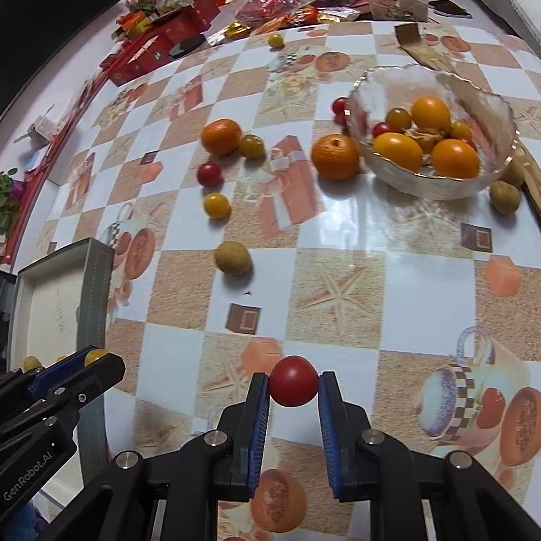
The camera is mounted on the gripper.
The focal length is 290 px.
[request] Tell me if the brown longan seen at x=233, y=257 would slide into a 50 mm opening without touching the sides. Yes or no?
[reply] yes
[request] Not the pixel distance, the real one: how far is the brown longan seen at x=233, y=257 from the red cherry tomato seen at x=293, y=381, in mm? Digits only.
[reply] 112
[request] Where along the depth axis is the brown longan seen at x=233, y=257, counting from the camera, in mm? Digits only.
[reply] 195
